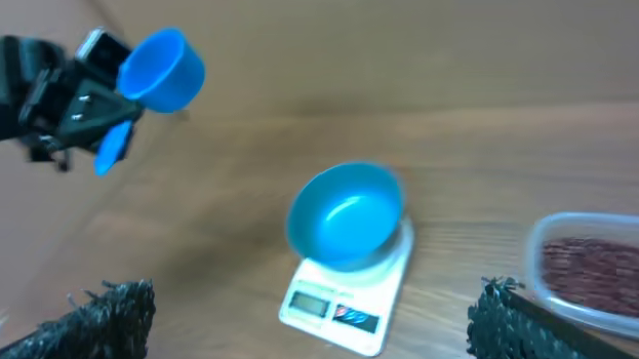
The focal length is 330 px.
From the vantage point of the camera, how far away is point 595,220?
0.357 m

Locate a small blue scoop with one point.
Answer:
(157, 70)

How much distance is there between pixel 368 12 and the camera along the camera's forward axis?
1.923ft

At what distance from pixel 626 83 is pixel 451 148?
267 mm

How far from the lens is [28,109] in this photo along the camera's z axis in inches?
12.80

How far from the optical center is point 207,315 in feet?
1.826

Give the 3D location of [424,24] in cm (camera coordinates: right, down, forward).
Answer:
(17.8, -26.5, 56.3)

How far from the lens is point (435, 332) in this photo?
41.0 cm

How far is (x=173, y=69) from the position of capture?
326 millimetres

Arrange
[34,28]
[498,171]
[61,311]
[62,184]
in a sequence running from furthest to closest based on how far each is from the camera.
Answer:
[62,184] → [34,28] → [61,311] → [498,171]

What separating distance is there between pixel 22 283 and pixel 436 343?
0.975m

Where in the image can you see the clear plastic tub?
(543, 277)

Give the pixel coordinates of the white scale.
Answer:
(342, 302)

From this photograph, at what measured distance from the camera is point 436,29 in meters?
0.561

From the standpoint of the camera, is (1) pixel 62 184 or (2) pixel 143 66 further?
(1) pixel 62 184

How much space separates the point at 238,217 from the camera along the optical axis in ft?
2.263

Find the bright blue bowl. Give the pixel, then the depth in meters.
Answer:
(346,216), 0.531 meters

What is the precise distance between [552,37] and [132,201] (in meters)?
0.984

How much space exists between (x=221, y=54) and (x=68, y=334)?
84.9 centimetres

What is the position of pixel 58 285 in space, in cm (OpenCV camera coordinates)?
(-61.2, 24.9, 77.2)

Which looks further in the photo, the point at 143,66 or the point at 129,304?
the point at 143,66
